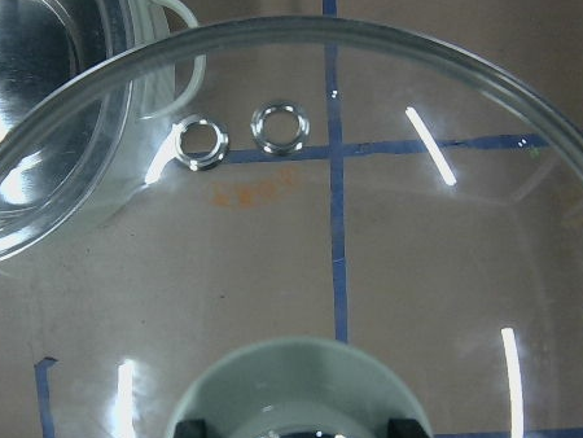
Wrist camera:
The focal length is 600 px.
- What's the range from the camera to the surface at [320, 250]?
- 466 millimetres
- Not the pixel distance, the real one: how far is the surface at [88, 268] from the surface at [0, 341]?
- 96 millimetres
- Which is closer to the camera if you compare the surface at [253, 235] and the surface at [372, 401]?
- The surface at [372, 401]
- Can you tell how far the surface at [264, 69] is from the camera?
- 446 millimetres
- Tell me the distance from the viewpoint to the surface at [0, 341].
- 470 millimetres
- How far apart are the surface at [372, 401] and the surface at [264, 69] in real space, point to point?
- 341 millimetres
